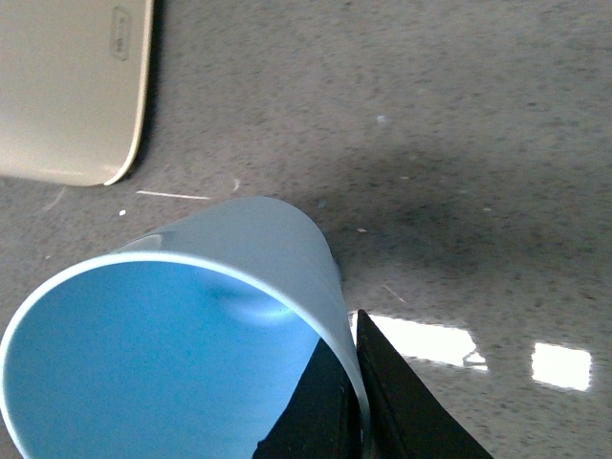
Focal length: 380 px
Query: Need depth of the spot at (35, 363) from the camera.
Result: 88 mm.
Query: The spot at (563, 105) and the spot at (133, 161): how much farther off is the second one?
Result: 131 mm.
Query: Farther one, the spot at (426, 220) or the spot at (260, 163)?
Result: The spot at (260, 163).
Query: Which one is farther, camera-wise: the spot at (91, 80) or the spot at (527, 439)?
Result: The spot at (91, 80).
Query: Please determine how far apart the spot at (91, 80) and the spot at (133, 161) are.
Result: 79 mm.
